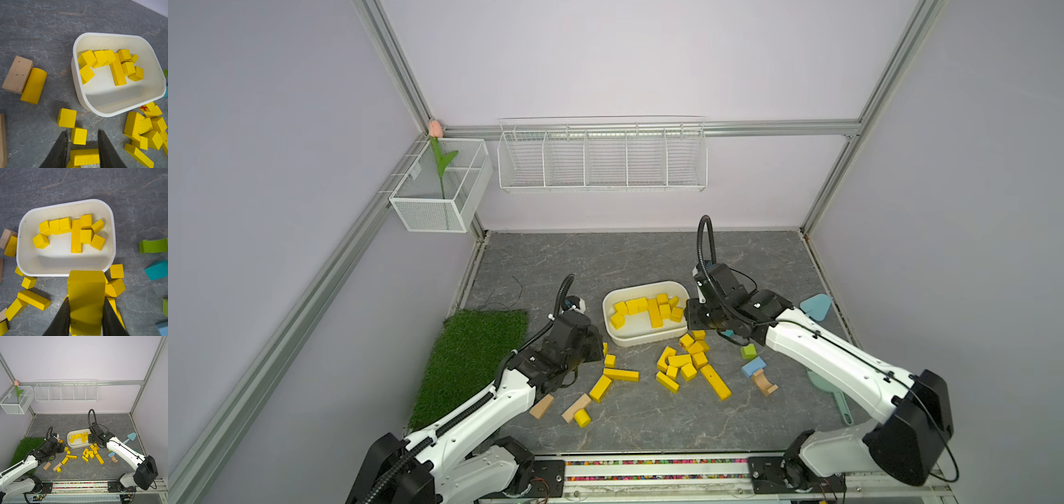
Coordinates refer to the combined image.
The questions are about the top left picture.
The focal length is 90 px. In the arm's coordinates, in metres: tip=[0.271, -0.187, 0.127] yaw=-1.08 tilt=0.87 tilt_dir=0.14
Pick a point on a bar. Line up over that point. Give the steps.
Bar: pixel (85, 157)
Where the gripper would land: (60, 126)
Error right in the image: about 0.042 m
Error up in the image: about -0.046 m
Image right, in the arm's axes = (cos(yaw), sin(yaw)) = (cos(-1.08), sin(-1.08)) = (0.471, -0.882)
Image up, in the arm's axes = (-sin(yaw), cos(yaw)) = (0.882, 0.471)
Move = error right * image right + error up * image up = 0.042 * (0.471, -0.882) + (-0.046) * (0.882, 0.471) = (-0.021, -0.059) m
Goal = tip + move = (0.271, -0.187) + (-0.021, -0.059) = (0.250, -0.246) m
Distance to move = sqrt((-0.021)^2 + (-0.059)^2) = 0.063 m
Lined up before moving (within 0.02 m)? 0.063 >= 0.02, so no
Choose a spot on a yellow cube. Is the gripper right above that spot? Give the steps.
Yellow cube: pixel (78, 136)
Where the gripper would land: (60, 126)
Error right in the image: about 0.030 m
Error up in the image: about -0.015 m
Image right, in the arm's axes = (cos(yaw), sin(yaw)) = (cos(-1.08), sin(-1.08)) = (0.471, -0.882)
Image up, in the arm's axes = (-sin(yaw), cos(yaw)) = (0.882, 0.471)
Move = error right * image right + error up * image up = 0.030 * (0.471, -0.882) + (-0.015) * (0.882, 0.471) = (0.001, -0.034) m
Goal = tip + move = (0.271, -0.187) + (0.001, -0.034) = (0.272, -0.221) m
Distance to move = sqrt(0.001^2 + (-0.034)^2) = 0.034 m
Lined up (within 0.02 m)? 0.034 >= 0.02, so no
